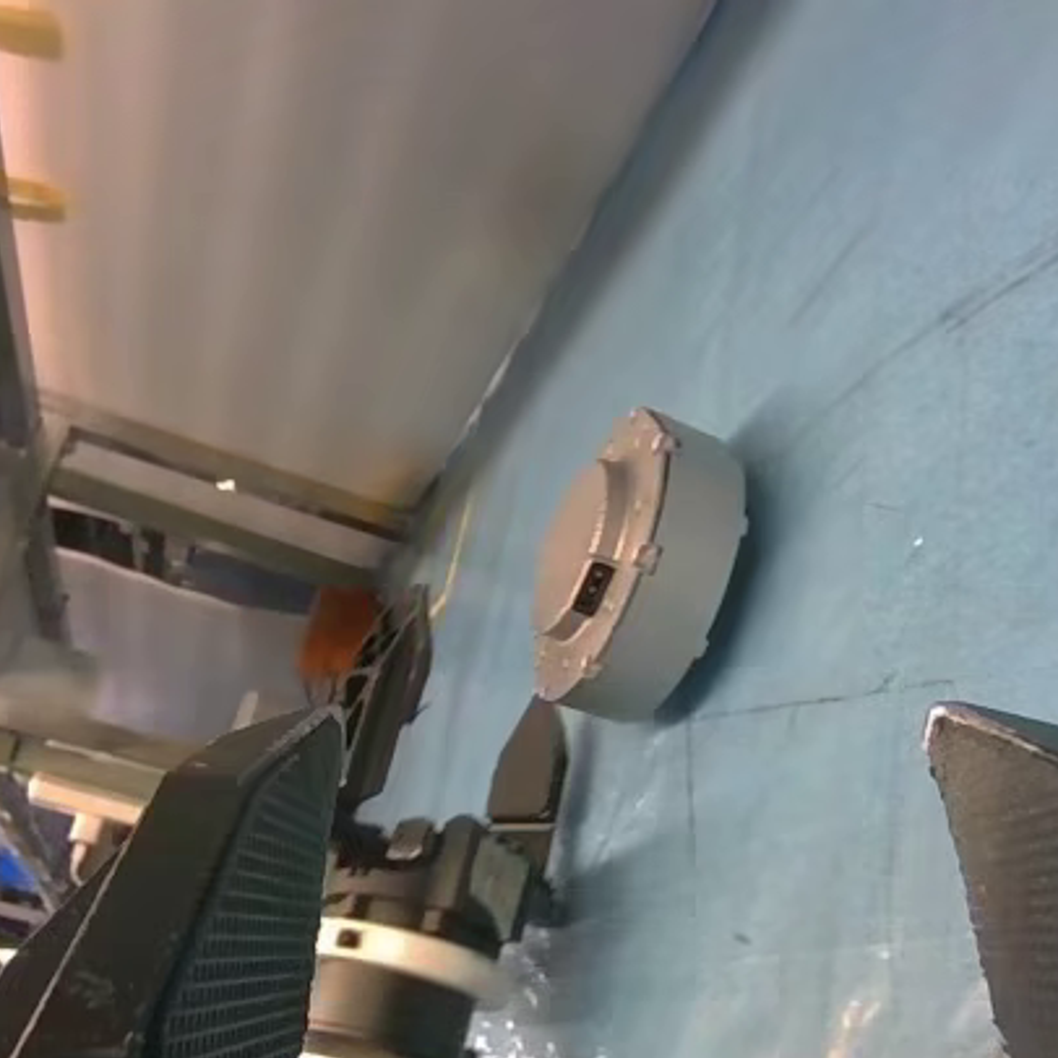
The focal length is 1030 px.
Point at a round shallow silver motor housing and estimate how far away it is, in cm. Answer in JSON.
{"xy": [647, 527], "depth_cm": 27.8}
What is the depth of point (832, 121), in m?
0.336
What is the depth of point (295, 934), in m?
0.088
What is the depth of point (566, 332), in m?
0.615
